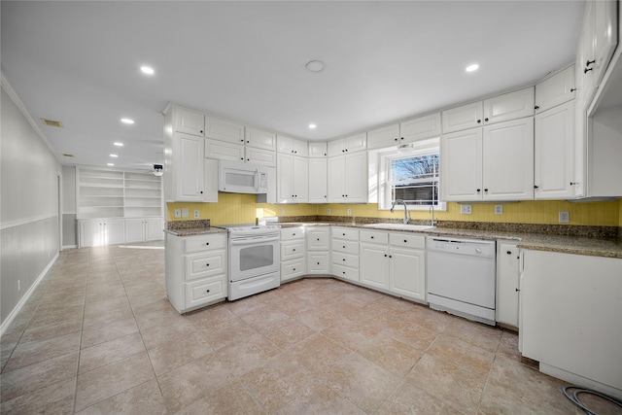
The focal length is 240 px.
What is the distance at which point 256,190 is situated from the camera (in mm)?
3592

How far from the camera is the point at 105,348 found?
82.1 inches

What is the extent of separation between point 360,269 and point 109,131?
4707mm

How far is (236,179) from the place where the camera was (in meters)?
3.42

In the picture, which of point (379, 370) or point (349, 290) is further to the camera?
point (349, 290)

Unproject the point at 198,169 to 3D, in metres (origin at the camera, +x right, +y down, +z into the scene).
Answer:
(-1.46, -0.49, 3.10)

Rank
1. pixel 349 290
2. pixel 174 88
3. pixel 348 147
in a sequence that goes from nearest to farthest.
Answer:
pixel 174 88, pixel 349 290, pixel 348 147

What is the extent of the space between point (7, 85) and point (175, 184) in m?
1.80

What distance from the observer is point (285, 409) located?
144cm

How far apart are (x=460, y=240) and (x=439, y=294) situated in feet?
2.21

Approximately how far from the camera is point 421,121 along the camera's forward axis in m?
3.22

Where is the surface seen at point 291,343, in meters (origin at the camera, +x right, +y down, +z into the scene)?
(-0.18, 1.21, 2.12)

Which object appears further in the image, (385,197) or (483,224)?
(385,197)

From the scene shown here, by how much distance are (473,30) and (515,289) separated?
2.23m

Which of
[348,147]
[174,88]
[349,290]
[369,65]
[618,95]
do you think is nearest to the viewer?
[618,95]

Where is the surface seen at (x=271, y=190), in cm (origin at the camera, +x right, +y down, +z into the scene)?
(-65, -27, 390)

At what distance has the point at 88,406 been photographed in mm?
1467

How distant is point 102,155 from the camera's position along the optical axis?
19.1 feet

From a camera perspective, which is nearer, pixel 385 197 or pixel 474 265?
pixel 474 265

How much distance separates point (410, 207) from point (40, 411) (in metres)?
4.06

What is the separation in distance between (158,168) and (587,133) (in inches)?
306

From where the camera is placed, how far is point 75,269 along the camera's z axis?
180 inches

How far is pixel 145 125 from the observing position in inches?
146
